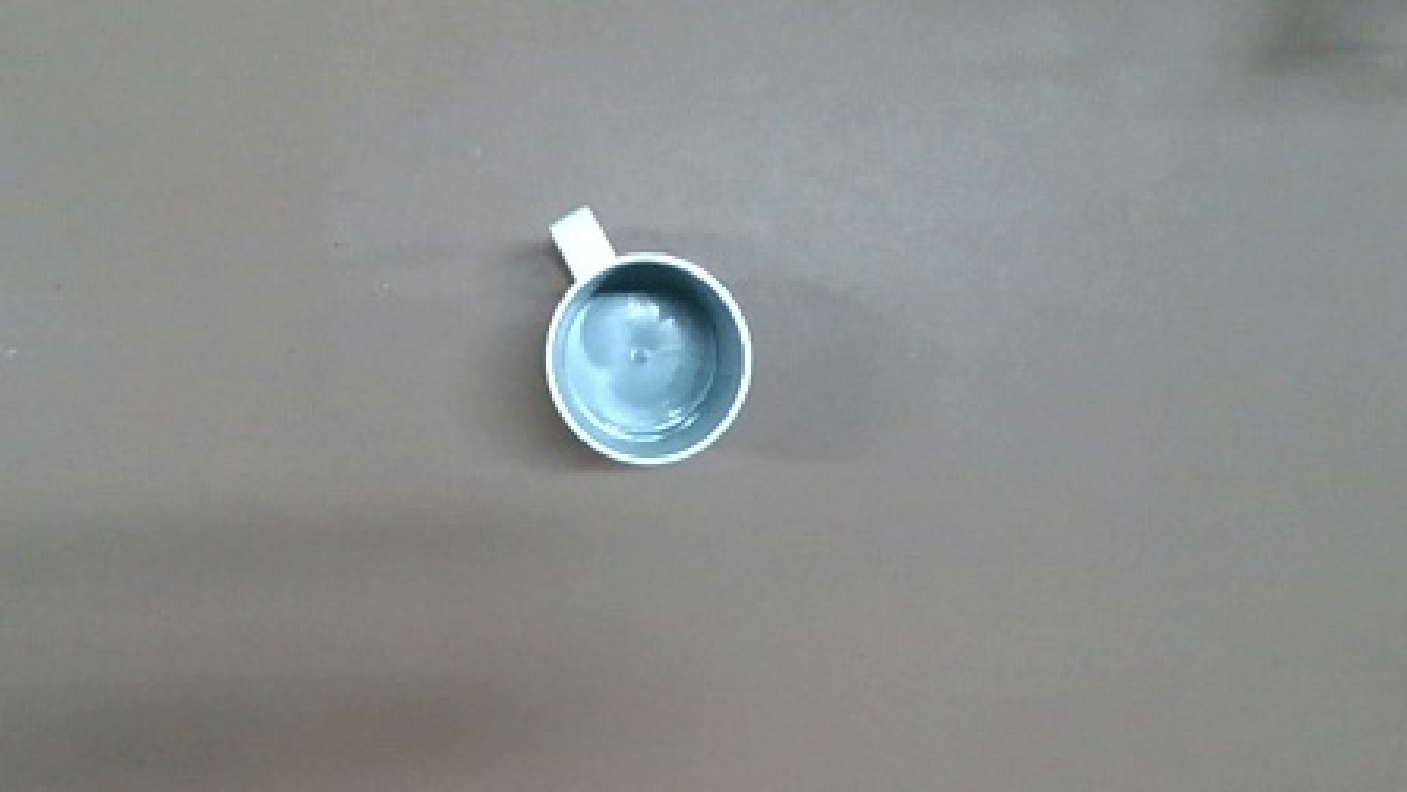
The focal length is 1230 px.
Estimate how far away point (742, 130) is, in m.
0.555
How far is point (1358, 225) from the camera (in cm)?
55.6
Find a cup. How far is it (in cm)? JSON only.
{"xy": [651, 348], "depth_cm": 56.2}
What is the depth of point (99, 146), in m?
0.562
